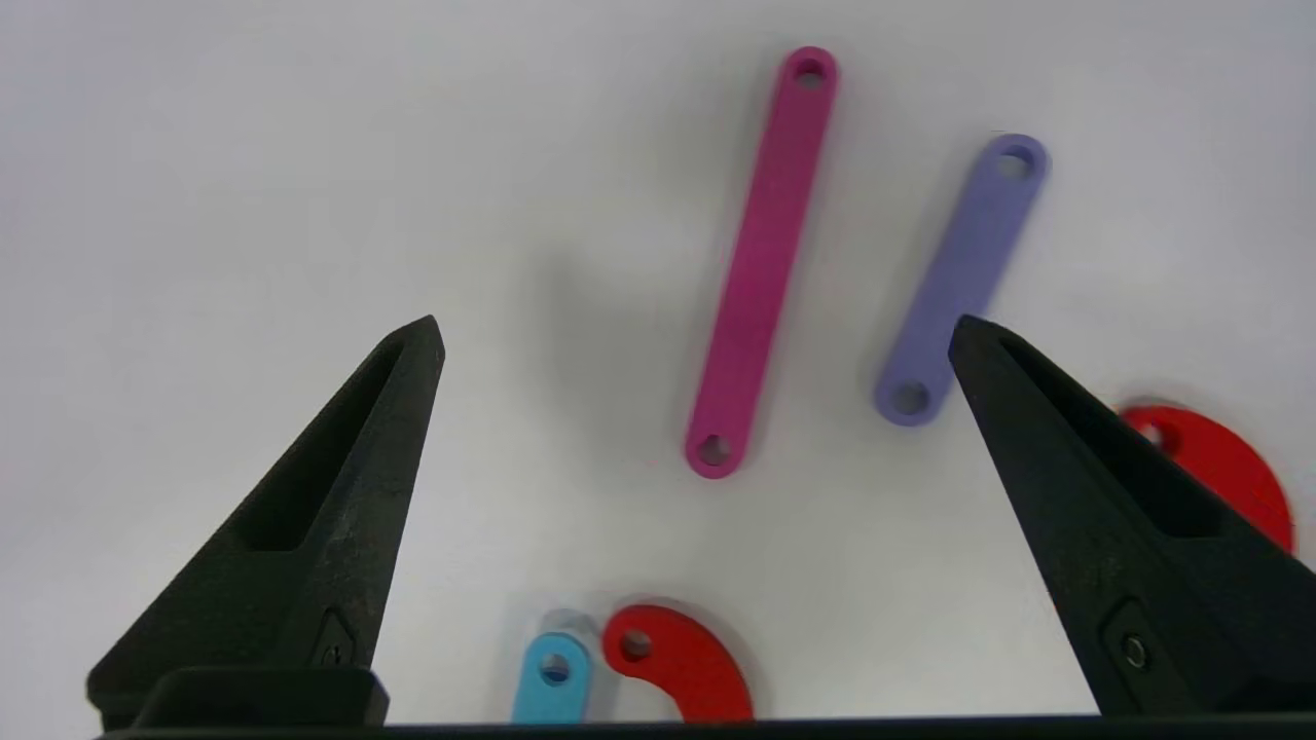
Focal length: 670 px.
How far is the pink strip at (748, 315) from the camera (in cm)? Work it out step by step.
True size ~ 12.8 cm
Endpoints: (707, 477), (816, 48)
Size in the image = sqrt((816 - 707)**2 + (477 - 48)**2) = 443 px
Depth = focal length * true size / size in the image = 670 * 12.8 / 443 = 19.4 cm
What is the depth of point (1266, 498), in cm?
17.0
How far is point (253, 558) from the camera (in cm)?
7.2
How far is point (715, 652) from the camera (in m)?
0.186
